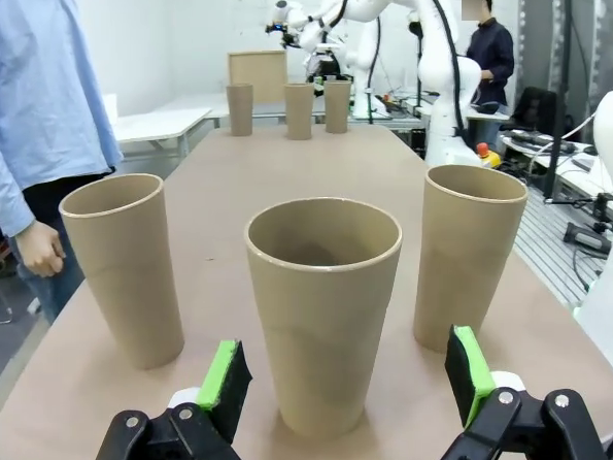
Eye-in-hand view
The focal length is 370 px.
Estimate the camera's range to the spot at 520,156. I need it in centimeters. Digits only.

124.0

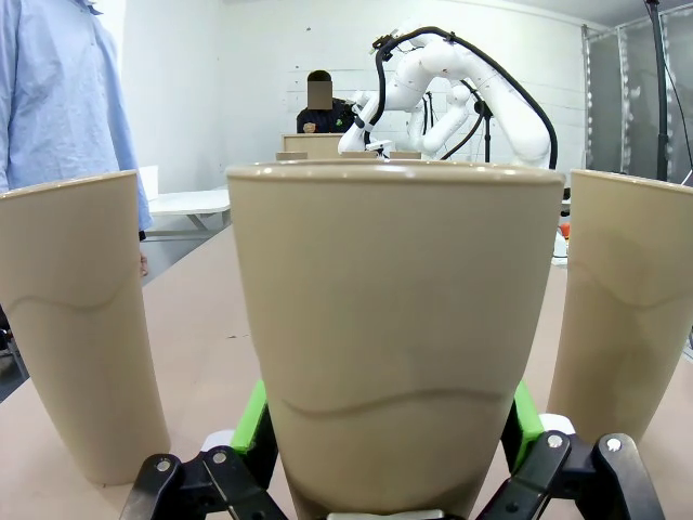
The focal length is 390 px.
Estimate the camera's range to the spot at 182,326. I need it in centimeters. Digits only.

36.5

